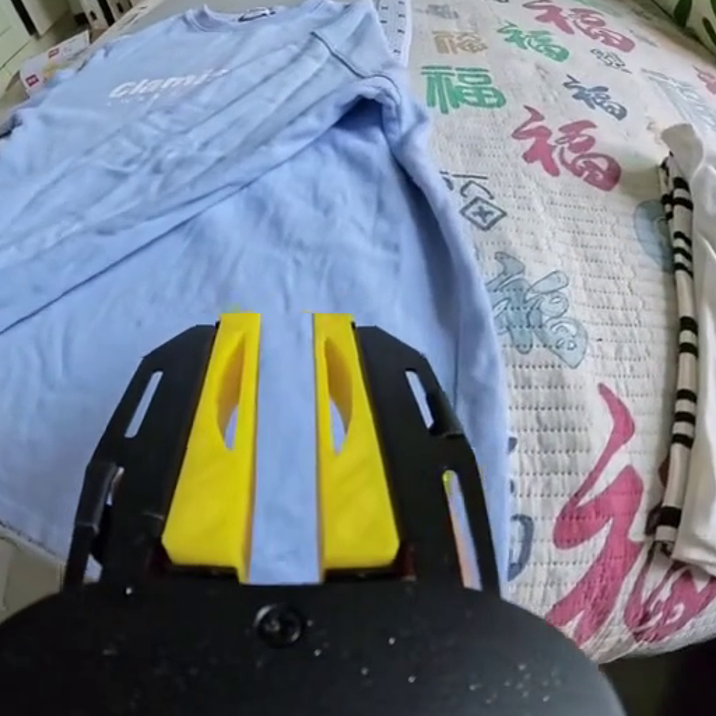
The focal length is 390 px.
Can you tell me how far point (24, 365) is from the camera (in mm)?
231

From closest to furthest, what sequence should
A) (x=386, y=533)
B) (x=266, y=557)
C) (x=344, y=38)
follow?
(x=386, y=533) → (x=266, y=557) → (x=344, y=38)

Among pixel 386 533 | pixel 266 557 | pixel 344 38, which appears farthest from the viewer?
pixel 344 38

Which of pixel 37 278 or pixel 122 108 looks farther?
pixel 122 108

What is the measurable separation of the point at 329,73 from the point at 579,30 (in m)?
0.510

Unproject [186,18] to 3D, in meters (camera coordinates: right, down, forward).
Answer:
(-0.255, -0.544, 0.443)

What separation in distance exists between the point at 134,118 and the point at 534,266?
0.441 meters

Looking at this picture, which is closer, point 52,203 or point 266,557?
point 266,557

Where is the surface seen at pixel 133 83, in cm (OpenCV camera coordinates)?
(-28.4, -36.2, 38.1)

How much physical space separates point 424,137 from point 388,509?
348mm

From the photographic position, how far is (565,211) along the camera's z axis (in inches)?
12.69

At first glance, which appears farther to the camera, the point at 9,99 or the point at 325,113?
the point at 9,99

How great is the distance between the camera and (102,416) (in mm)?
224

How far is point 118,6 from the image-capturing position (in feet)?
3.921

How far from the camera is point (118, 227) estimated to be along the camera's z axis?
0.284 meters

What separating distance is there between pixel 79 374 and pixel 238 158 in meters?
0.227

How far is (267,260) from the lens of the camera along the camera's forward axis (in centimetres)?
27.4

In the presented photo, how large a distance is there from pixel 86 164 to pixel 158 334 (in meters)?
0.247

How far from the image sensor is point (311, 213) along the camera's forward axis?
0.292 meters

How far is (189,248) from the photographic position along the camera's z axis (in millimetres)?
278

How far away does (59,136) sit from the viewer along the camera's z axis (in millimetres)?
339

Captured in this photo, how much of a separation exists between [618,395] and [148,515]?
310 mm

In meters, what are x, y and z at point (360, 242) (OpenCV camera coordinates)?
(0.003, -0.085, 0.286)
